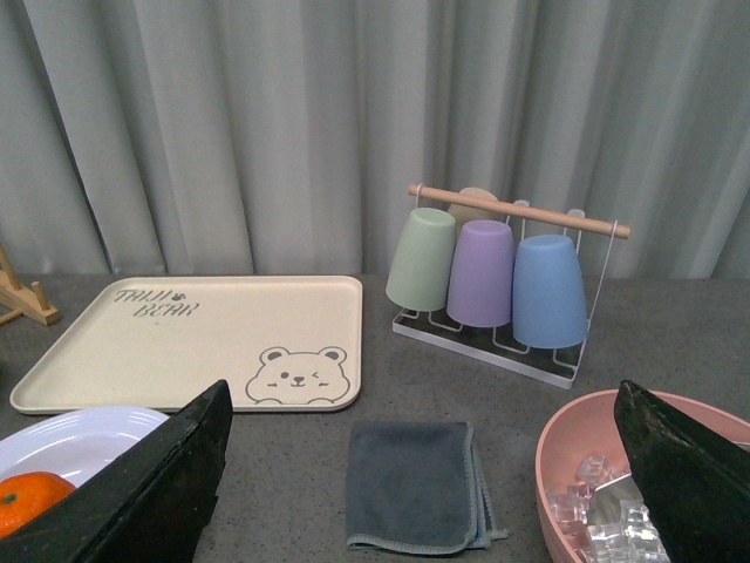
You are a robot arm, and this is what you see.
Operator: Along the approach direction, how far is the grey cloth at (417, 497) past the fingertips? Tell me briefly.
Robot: 17.7 centimetres ahead.
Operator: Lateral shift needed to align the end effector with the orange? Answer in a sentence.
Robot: My estimate is 26.2 centimetres to the left.
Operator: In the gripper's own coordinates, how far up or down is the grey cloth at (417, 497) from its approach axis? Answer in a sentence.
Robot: It's 28.3 centimetres down.
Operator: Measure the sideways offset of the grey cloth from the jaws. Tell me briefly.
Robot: Looks like 2.7 centimetres to the right.
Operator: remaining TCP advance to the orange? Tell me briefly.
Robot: Around 14.0 centimetres to go.
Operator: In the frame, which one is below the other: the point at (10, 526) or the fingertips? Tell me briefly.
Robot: In the frame, the point at (10, 526) is below the fingertips.
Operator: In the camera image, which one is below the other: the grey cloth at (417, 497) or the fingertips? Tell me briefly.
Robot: In the camera image, the grey cloth at (417, 497) is below the fingertips.
